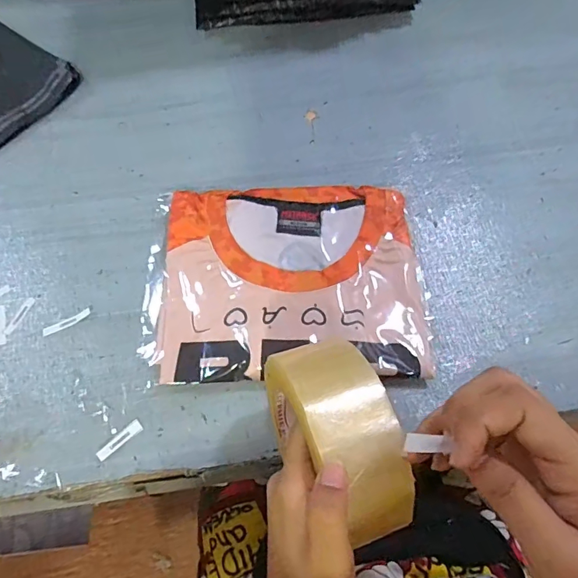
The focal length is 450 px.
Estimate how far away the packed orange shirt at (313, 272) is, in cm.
40.0
